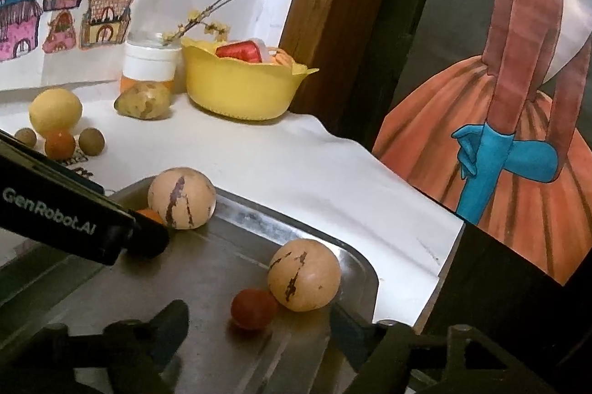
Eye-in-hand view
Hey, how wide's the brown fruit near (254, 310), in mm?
25 mm
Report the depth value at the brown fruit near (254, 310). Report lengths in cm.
18.0 cm
